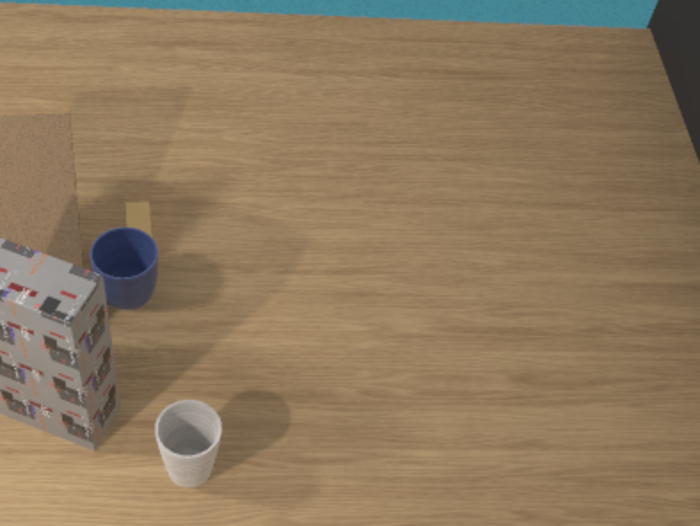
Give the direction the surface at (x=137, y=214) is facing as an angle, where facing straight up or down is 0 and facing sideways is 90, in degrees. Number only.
0
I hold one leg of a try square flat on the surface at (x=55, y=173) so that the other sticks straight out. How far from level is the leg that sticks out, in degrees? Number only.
48
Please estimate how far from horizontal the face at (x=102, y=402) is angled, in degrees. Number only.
90
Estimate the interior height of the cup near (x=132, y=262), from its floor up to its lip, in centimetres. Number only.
6.5
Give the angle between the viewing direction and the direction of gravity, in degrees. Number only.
39
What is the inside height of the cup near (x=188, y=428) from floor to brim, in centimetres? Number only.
8.1
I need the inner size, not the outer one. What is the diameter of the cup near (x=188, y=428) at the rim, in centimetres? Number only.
6.0
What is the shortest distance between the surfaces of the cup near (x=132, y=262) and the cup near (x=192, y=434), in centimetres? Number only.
17.6
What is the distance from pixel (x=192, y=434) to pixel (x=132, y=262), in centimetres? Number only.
25.2
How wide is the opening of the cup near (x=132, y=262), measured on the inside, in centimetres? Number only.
7.1
